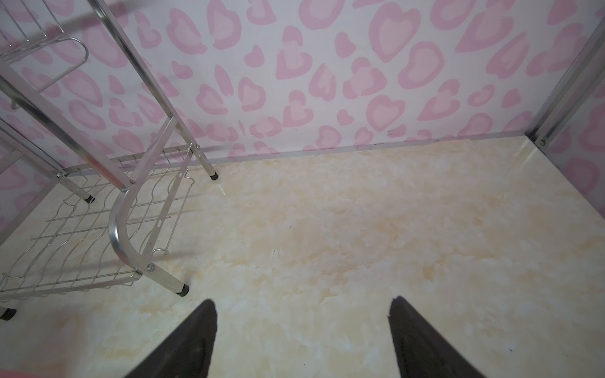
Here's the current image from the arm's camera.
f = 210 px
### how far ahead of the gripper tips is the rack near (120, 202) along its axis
0.153 m.

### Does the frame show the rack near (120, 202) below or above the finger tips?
Above.

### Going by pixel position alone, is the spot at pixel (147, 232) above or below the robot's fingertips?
Above.

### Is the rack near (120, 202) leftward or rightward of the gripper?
Left.

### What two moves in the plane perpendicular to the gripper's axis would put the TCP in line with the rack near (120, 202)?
Left: 0.206 m, then down: 0.034 m.

